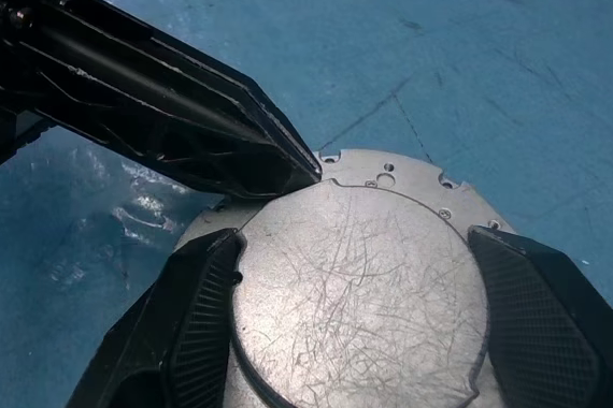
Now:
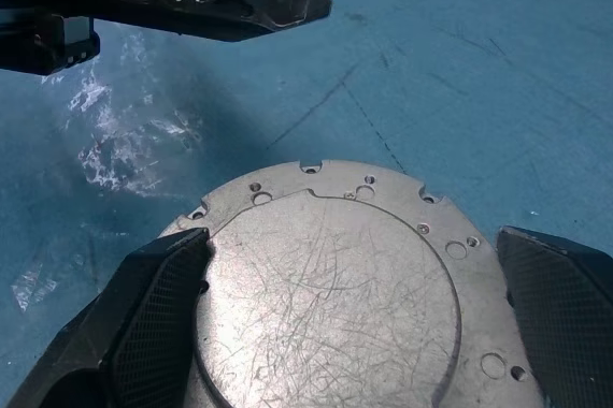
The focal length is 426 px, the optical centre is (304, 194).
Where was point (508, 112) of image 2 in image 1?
[563, 149]
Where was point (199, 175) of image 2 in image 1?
hidden
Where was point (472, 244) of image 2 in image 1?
moved
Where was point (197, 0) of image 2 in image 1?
moved
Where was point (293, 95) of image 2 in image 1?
[342, 101]
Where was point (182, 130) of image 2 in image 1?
hidden
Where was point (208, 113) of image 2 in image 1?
hidden
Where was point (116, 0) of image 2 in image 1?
moved
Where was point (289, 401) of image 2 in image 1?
moved
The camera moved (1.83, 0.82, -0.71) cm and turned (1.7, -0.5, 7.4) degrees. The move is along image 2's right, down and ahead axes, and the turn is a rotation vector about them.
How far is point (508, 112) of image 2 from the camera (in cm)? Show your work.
Match in image 1: (563, 149)
Lens distortion: small
With the camera's turn undone = (563, 149) rotated by (-1.7, 0.5, -7.4) degrees = (560, 128)
Disparity in x = 560 - 508 = 52 px
Pixels from centre = 560 - 304 = 256 px
Depth = (focal length * move right - pixels from centre * move ahead) / disparity = (426 * 1.83 - 256 * (-0.71)) / 52 = (779.58 - (-181.76)) / 52 = 961.34 / 52 = 18.5 cm
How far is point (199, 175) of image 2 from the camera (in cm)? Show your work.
Match in image 1: hidden, so can't triangulate
Depth: about 16.9 cm
